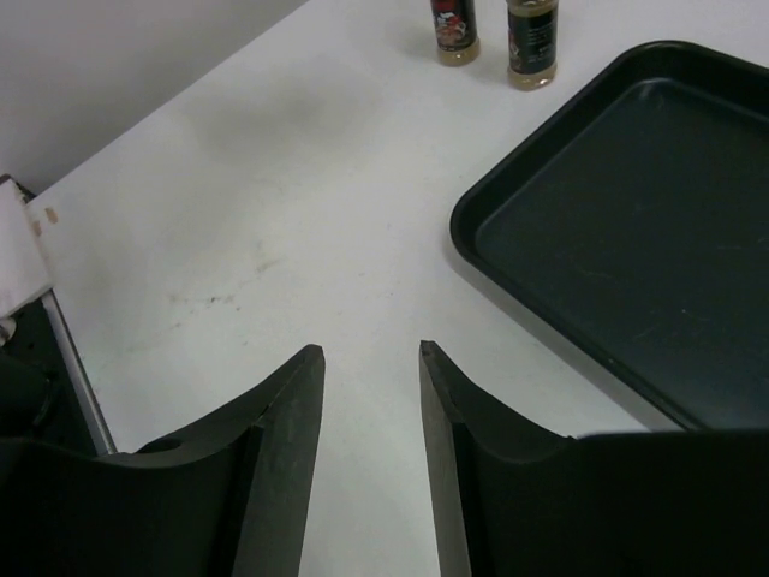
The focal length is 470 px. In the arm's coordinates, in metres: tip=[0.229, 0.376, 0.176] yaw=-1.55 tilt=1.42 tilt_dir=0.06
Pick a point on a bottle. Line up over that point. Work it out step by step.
Bottle: pixel (532, 18)
Spot straight below the gripper: (444, 457)
Offset right in the picture: about 0.097 m
Offset up in the picture: about 0.289 m
Picture right, in the arm's axes = (cos(yaw), sin(yaw)) = (cos(-1.55), sin(-1.55)) = (0.021, -1.000)
Picture up, in the arm's axes = (-sin(yaw), cos(yaw)) = (1.000, 0.021)
Move = offset right * picture right + offset up * picture up = 0.097 * (0.021, -1.000) + 0.289 * (1.000, 0.021) = (0.291, -0.091) m
Target = tip + move = (0.229, 0.376) + (0.291, -0.091) = (0.520, 0.285) m
Length of the move = sqrt(0.291^2 + (-0.091)^2) = 0.305 m
Already lined up (within 0.02 m)? 0.305 >= 0.02, so no
